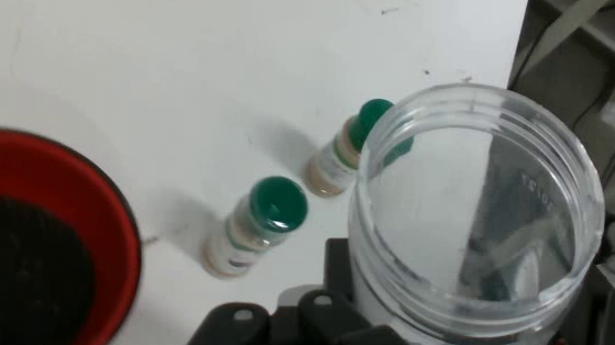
Does the spice bottle @ x=272, y=211 fit in 6.9 cm of space side to side? Reply YES or NO.
Answer:
YES
How far is the spice bottle @ x=272, y=211 from me, looking through this camera in cm?
Answer:
38.9 cm or so.
Depth estimate for the bowl, please. In cm, please.
Answer:
Close to 40.1 cm.
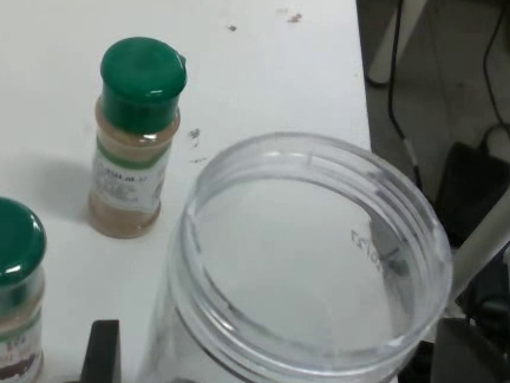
How far is the spice bottle @ x=142, y=70 from me, looking through this camera in cm?
Answer:
29.3 cm or so.
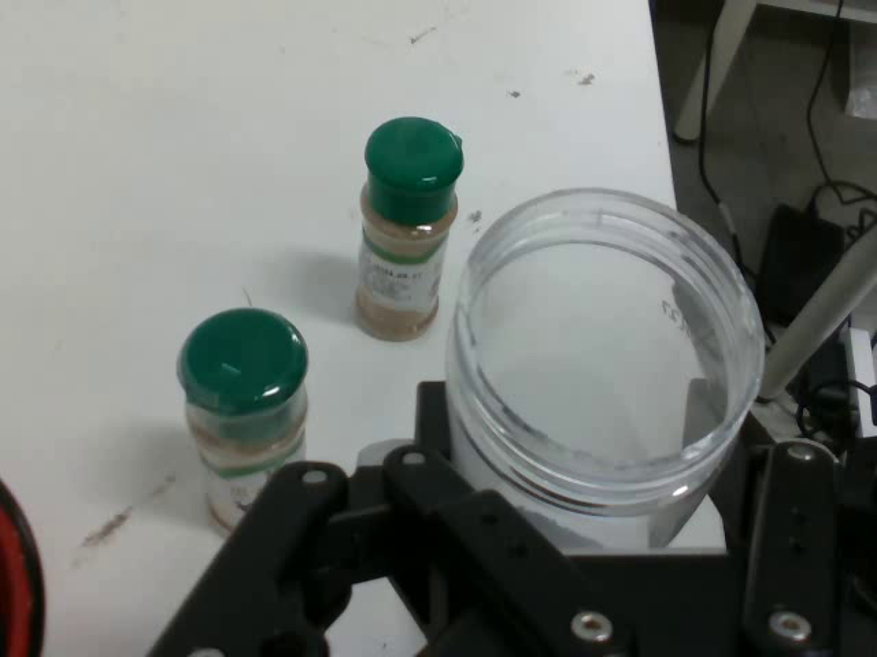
How far is the spice bottle @ x=413, y=153 from me, looking through this camera in cm?
Answer:
29.8 cm or so.
